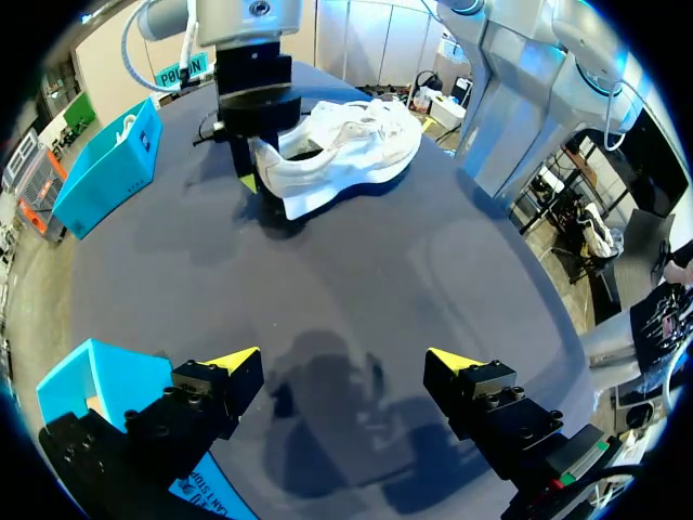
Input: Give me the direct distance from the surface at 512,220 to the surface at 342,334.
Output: 178.6 centimeters.
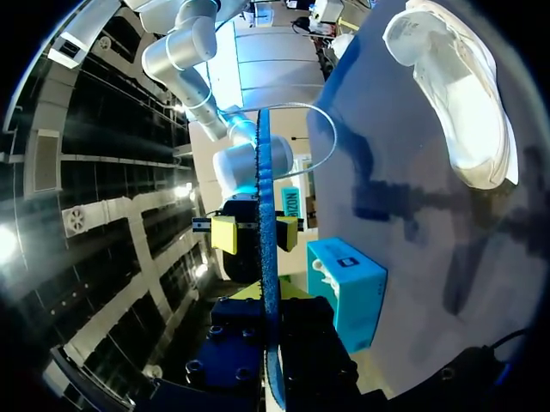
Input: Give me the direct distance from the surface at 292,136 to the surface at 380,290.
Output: 197.5 centimeters.
